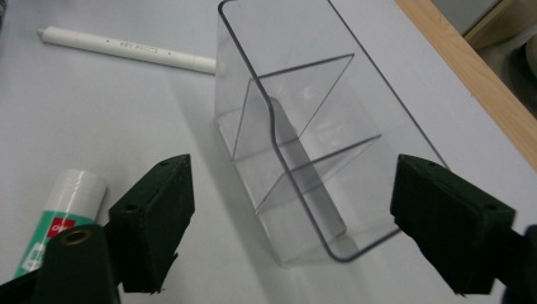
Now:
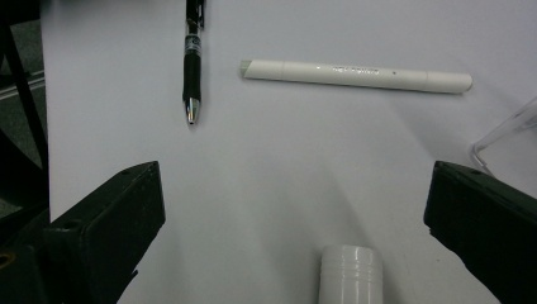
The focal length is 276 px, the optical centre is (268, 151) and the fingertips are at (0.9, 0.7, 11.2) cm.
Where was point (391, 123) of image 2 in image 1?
[164, 92]
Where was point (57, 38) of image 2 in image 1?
out of view
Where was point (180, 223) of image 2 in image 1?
out of view
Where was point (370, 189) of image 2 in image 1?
[130, 138]
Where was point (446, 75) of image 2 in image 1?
[206, 59]
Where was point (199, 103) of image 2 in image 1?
out of view
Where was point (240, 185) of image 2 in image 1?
[15, 129]
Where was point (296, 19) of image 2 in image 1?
out of view
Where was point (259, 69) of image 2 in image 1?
[55, 35]
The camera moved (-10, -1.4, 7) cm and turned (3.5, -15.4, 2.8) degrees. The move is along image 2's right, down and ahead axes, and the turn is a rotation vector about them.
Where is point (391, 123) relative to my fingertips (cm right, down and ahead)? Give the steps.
Same point in image 1: (164, 92)
Lens distortion: small
Corrected for the turn = (164, 92) rotated by (-3.5, 15.4, -2.8) degrees = (241, 116)
Shift in x = 241 − 391 = -150 px
Pixels from centre = 241 − 268 = -27 px
Depth = (focal length × move right − pixels from centre × move ahead) / shift = (276 × (-10) − (-27) × 7) / (-150) = (-2760 − (-189)) / (-150) = -2571 / (-150) = 17.1 cm
Right of the camera = (x − centre x) × depth / focal length = (391 − 268) × 17.1 / 276 = 7.6 cm
Down from the camera = (y − centre y) × depth / focal length = (123 − 151) × 17.1 / 276 = -1.7 cm
From the fingertips = (right, down, depth) − fingertips = (7.6, -1.7, 17.1) − (0.9, 0.7, 11.2) = (6.7, -2.4, 5.9) cm
If I closed now, would that point be between the fingertips? no
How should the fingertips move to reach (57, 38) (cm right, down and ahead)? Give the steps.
Same point in image 1: out of view, so can't triangulate
Depth ≈ 22.1 cm
Right of the camera ≈ -17.0 cm
Down from the camera ≈ -9.2 cm
From the fingertips = (right, down, depth) − fingertips = (-17.0, -9.2, 22.1) − (0.9, 0.7, 11.2) = (-17.9, -9.9, 10.9) cm
If I closed now, would that point be between the fingertips? no
